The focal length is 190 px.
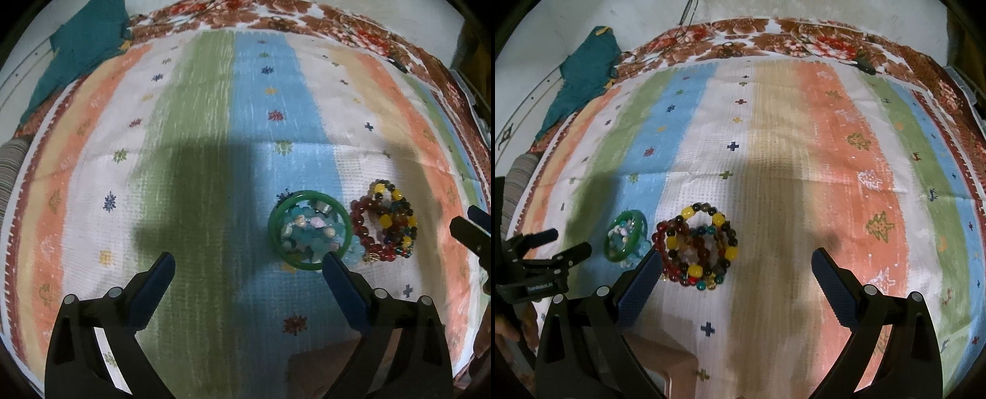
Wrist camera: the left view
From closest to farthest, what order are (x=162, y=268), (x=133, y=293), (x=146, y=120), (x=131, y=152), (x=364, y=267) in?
(x=133, y=293), (x=162, y=268), (x=364, y=267), (x=131, y=152), (x=146, y=120)

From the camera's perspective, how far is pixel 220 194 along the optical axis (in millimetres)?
174

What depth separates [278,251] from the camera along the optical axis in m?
0.154

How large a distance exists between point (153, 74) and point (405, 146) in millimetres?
438

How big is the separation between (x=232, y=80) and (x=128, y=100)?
0.552ft

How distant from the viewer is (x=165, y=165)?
0.181 m

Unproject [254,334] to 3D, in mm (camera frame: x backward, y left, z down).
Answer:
(-130, -5, 110)

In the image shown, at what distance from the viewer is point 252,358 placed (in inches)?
4.72

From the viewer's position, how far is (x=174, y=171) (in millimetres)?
179

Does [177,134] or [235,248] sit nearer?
[235,248]

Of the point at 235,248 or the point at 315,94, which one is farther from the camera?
the point at 315,94

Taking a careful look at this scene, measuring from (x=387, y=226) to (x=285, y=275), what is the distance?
0.114 metres

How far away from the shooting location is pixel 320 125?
0.210 m

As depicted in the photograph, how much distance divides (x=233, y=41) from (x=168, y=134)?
0.296 meters

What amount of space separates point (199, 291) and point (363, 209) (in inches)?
6.85

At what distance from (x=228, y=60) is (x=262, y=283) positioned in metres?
0.343

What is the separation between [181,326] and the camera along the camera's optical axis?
0.126m

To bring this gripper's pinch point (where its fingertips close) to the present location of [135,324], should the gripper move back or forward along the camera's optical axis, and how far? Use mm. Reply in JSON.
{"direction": "back", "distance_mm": 76}

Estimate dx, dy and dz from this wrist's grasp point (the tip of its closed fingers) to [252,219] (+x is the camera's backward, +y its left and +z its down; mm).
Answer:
(-37, -4, -20)

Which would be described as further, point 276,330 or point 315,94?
point 315,94

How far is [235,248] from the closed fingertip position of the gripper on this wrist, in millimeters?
29

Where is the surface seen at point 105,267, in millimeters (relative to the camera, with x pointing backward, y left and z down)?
(-139, 142, 64)

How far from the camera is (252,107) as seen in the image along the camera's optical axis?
218 mm

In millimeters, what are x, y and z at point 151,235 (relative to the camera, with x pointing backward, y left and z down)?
(-154, 89, 30)

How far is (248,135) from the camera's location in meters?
0.200

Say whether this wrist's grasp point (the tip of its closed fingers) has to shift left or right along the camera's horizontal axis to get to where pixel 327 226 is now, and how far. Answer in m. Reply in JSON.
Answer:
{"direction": "right", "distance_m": 0.069}

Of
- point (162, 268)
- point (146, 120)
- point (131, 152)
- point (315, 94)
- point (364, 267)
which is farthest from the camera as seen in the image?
point (315, 94)
